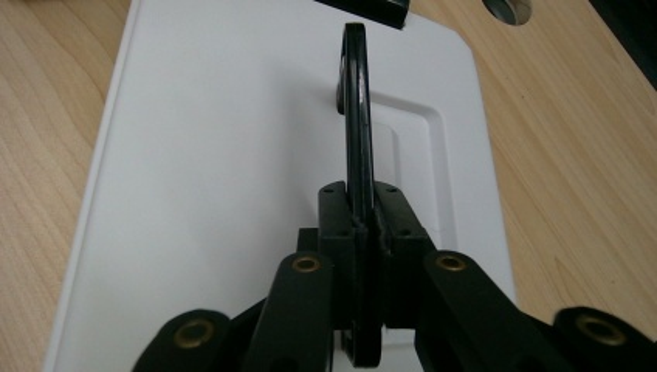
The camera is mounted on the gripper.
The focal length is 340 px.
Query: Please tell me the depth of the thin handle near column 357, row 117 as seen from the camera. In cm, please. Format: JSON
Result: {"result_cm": 9.7}
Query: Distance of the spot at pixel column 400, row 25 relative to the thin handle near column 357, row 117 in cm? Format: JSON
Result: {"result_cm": 14.3}
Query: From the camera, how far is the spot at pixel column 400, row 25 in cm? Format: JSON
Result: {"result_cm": 20.9}
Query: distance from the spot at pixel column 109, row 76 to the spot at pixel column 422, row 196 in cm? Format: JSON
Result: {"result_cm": 17.5}
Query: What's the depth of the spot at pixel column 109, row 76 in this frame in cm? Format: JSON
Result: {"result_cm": 16.8}
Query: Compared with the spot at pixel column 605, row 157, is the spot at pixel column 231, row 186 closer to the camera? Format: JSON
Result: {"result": true}
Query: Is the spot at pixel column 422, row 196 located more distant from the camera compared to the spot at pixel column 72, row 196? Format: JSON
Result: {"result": true}
